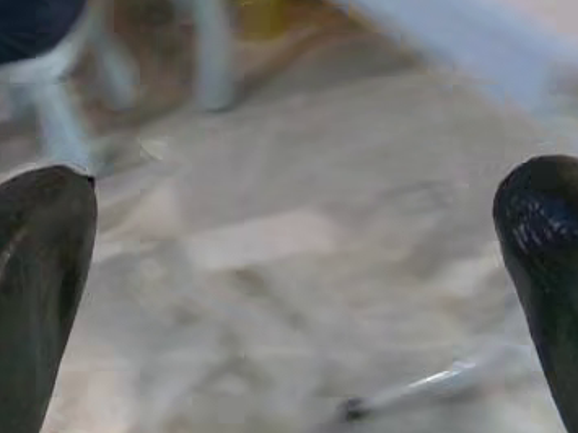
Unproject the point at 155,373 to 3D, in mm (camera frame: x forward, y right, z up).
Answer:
(1024, -205, -238)

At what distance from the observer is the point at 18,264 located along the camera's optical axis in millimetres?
71

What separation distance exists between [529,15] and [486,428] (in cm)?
78.5

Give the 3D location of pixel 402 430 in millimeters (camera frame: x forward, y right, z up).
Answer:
(958, 155, -293)

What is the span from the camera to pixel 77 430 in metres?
0.97

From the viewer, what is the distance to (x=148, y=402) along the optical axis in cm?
99.1

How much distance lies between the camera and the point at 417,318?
108.5cm

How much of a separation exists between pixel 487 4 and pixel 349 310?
83.5cm

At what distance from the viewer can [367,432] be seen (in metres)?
0.96

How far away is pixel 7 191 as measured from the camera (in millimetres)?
83

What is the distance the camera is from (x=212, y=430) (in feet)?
3.15

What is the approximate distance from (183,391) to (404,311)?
0.37 m

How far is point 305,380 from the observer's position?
101.0cm

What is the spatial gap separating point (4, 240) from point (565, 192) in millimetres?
69

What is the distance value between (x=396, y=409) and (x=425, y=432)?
49mm

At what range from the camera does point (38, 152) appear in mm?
1411

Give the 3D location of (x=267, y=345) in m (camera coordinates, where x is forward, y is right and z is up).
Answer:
(1.051, -0.035, -0.199)
